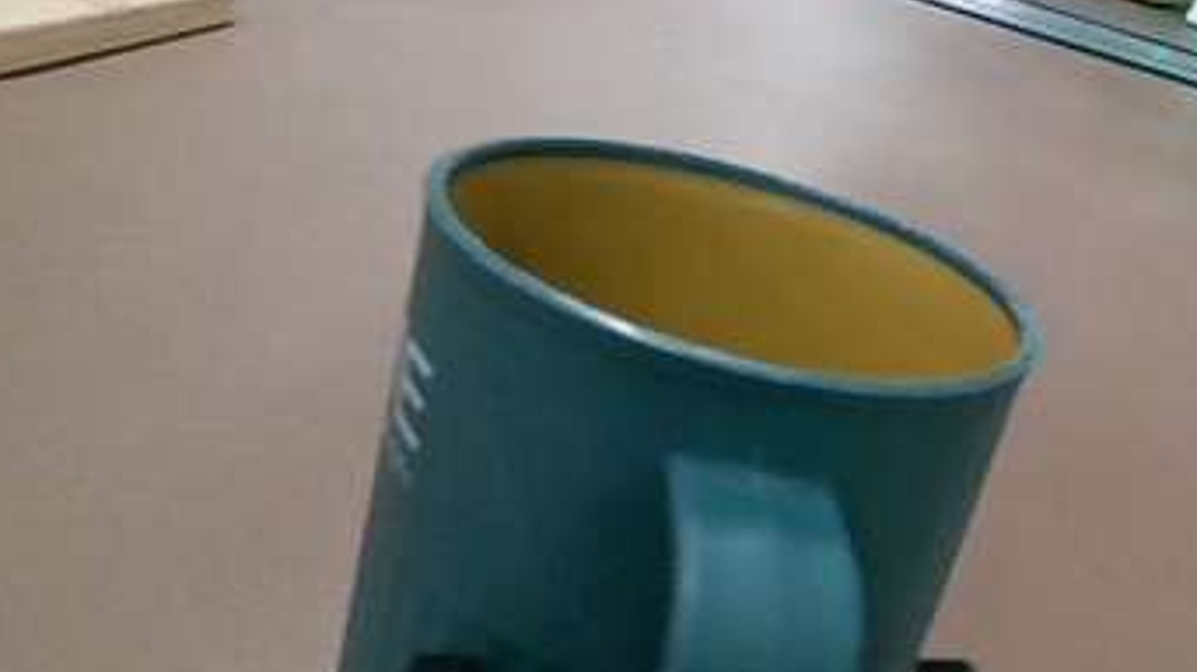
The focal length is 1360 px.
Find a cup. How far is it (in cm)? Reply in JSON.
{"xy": [701, 404], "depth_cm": 13.2}
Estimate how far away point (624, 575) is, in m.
0.14
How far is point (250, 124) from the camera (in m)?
0.47
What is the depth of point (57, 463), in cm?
25.1
